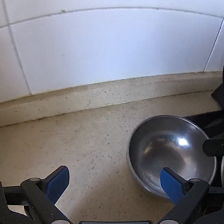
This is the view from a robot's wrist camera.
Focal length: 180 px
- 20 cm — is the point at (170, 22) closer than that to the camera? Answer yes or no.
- no
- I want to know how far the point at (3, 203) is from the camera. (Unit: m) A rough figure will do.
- ~0.07 m
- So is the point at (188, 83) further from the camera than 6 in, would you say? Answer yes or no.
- yes
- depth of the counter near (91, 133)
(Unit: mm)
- ~283 mm
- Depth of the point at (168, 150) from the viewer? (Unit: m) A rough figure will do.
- ~0.22 m
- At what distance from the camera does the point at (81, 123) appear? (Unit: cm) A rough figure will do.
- ~29 cm
